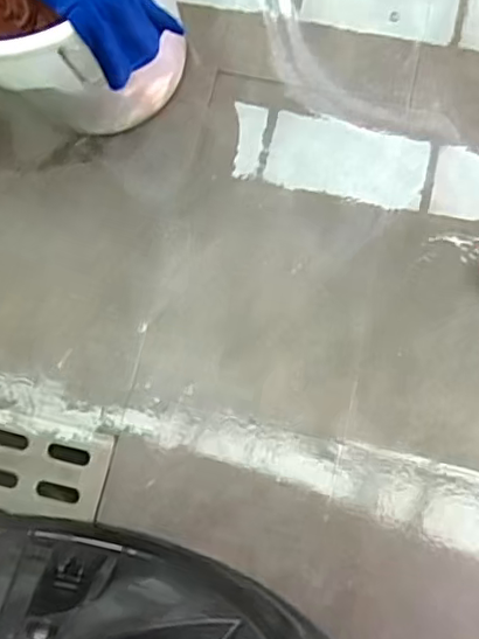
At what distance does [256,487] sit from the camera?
3.895 feet

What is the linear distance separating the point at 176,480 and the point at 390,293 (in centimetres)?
48.5

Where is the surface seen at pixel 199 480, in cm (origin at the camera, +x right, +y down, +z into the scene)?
(-6.3, 26.2, 119.1)

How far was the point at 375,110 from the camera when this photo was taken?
48.89 inches

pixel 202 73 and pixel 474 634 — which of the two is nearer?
pixel 474 634

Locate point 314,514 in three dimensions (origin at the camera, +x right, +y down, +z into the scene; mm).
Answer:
(130, 317, 1173)

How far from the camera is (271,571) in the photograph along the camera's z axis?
115.2 centimetres

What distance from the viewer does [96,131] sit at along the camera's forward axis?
4.121 feet

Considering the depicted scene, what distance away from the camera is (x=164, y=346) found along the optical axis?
1191mm

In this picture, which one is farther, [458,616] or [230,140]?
[230,140]

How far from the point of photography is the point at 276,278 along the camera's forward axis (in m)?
1.225

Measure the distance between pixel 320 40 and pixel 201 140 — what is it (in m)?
0.314

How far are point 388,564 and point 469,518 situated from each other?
153 millimetres

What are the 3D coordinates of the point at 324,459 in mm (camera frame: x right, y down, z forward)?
(147, 231, 1176)

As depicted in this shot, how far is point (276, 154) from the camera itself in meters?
1.259

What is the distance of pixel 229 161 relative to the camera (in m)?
1.275

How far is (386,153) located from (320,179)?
13.4 cm

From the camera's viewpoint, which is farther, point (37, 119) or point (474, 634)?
point (37, 119)

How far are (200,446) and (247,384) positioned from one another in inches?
5.12

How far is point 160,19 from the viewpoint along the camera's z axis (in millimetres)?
927

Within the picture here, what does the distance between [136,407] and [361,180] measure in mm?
577
